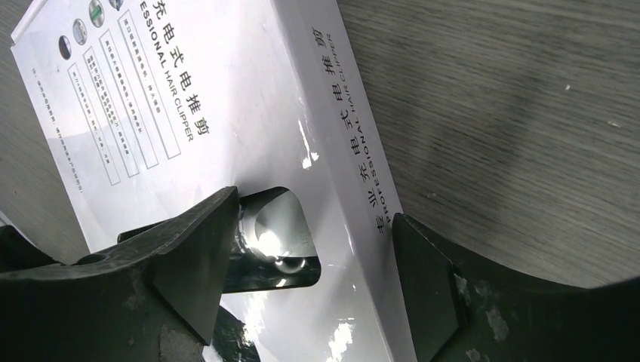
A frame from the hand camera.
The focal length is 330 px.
Based on this wrist cam shot, is the box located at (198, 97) left of where the TCP is now? Yes
How far ahead of the fingertips is the box, measured along the gripper's pointing direction in millimetres? A rough figure will do. 51
